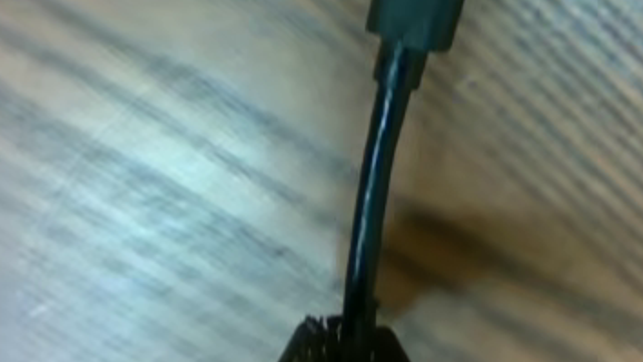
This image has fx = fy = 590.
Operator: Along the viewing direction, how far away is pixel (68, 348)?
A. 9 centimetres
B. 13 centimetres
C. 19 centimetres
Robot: B.
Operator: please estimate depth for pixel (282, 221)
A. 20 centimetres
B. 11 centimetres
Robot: B.
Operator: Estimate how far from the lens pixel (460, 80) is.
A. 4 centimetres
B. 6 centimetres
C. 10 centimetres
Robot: C.
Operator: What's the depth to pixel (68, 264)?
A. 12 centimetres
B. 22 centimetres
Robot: A.
